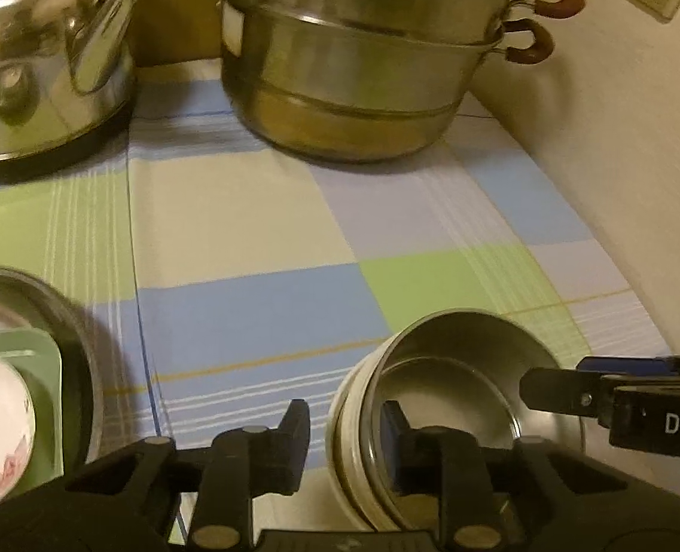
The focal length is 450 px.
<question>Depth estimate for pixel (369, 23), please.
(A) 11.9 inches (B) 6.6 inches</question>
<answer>(A) 11.9 inches</answer>
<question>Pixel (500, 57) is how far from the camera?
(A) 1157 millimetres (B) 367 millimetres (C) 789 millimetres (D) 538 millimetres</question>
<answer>(D) 538 millimetres</answer>
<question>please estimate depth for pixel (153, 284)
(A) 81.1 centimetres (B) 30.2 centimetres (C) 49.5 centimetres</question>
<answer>(B) 30.2 centimetres</answer>
